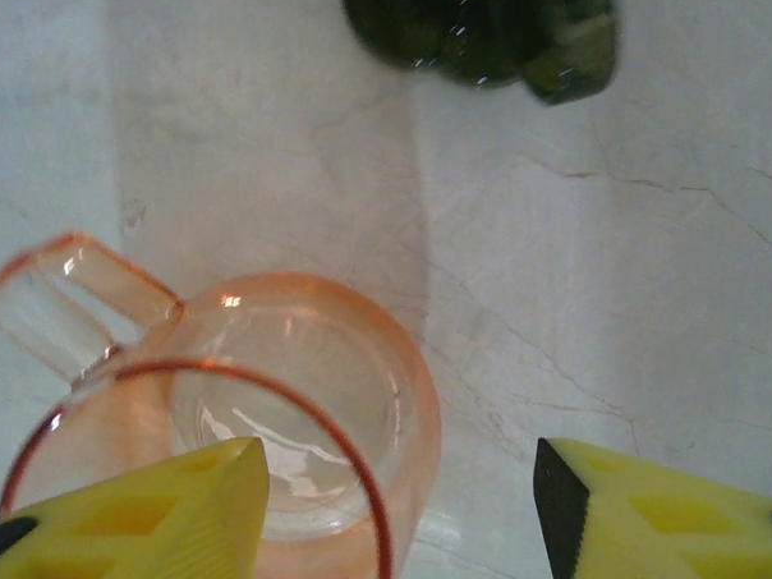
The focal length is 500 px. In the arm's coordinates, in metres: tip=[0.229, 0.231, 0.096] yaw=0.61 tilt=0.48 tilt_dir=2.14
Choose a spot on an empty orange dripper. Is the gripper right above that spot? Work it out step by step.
Empty orange dripper: at (298, 389)
Where the gripper would land: (396, 379)
Error right in the picture ~ -0.035 m
Error up in the picture ~ -0.003 m
Picture right, in the arm's axes = (cos(yaw), sin(yaw)) = (cos(0.61), sin(0.61)) = (0.820, 0.573)
Picture up, in the arm's axes = (-sin(yaw), cos(yaw)) = (-0.573, 0.820)
Move = error right * picture right + error up * picture up = -0.035 * (0.820, 0.573) + (-0.003) * (-0.573, 0.820) = (-0.027, -0.023) m
Target = tip + move = (0.229, 0.231) + (-0.027, -0.023) = (0.202, 0.208) m
Distance to move = sqrt((-0.027)**2 + (-0.023)**2) = 0.035 m
Lined up (within 0.02 m)? 0.035 >= 0.02, so no
